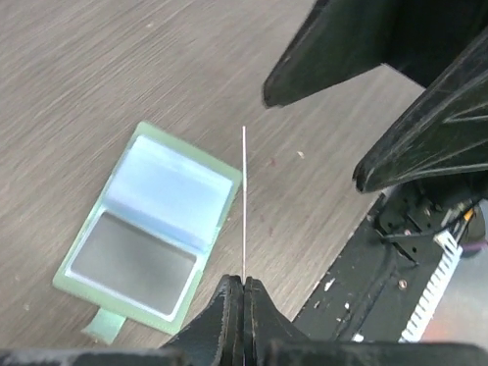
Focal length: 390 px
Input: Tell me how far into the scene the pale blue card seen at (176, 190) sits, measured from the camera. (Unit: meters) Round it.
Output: Estimated at 0.34 m.
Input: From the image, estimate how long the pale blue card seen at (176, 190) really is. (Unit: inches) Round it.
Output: close to 7 in
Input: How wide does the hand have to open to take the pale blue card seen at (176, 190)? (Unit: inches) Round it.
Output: The pale blue card seen at (176, 190): about 4 in.
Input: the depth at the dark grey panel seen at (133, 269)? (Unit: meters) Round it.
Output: It's 0.31 m away.
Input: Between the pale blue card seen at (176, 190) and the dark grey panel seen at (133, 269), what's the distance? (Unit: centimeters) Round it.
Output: About 8 cm, straight-line.
